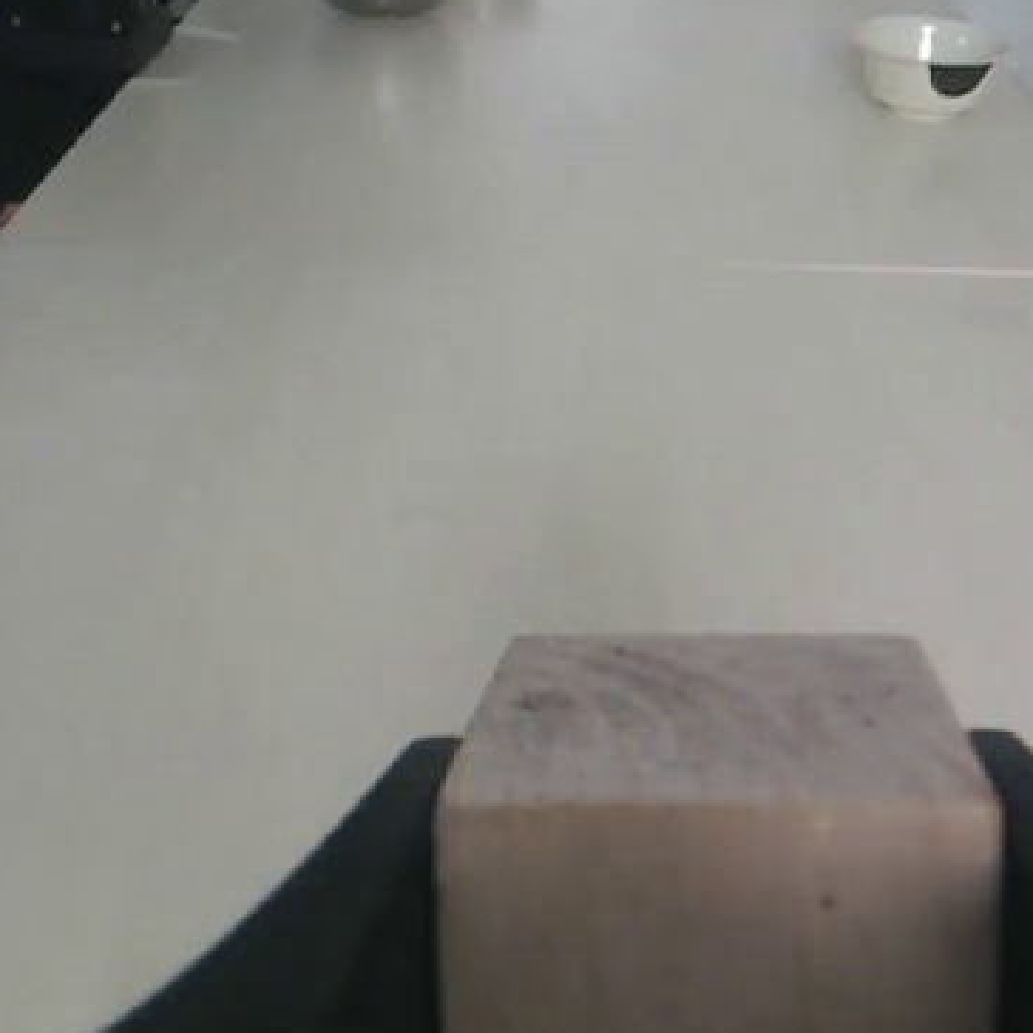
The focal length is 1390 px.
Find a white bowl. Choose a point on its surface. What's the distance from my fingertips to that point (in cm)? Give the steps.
Where the fingertips would meet: at (714, 843), depth ≈ 12.0 cm
White bowl: at (932, 66), depth ≈ 105.8 cm
Forward = object depth - fingertip depth = 105.8 - 12.0 = 93.8 cm
Right of the fingertips ≈ 17.7 cm
Down from the fingertips ≈ -32.4 cm
Straight-line distance = sqrt(forward^2 + right^2 + down^2) = sqrt(93.8^2 + 17.7^2 + (-32.4)^2) = 100.8 cm
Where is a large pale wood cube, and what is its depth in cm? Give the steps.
Position in the image: (722, 847)
Edge pixels: (441, 912), (997, 912)
Size in pixels = 997 - 441 = 556 px
Actual size ≈ 3.8 cm
Distance from the camera = focal length * actual size / size in pixels = 1390 * 3.8 / 556 = 9.5 cm
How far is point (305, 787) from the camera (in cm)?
46.7
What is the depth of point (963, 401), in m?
0.714
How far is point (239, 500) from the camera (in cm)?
60.4
